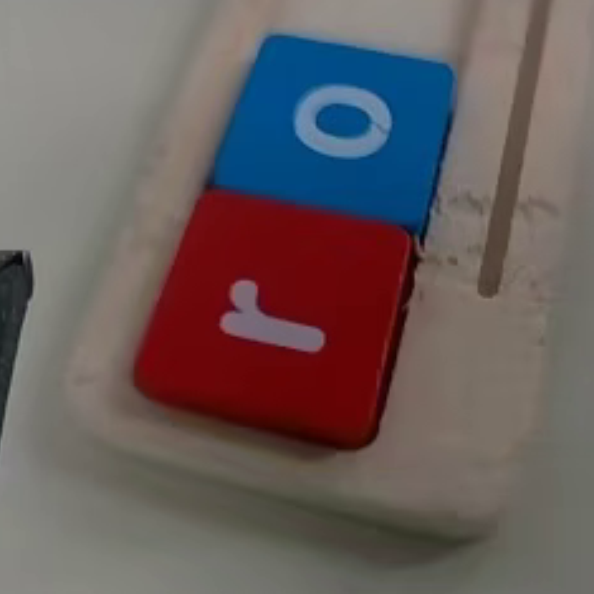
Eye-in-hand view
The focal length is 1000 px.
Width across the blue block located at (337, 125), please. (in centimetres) 3.2 cm or so.
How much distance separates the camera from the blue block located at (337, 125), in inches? The depth is 6.0 in.
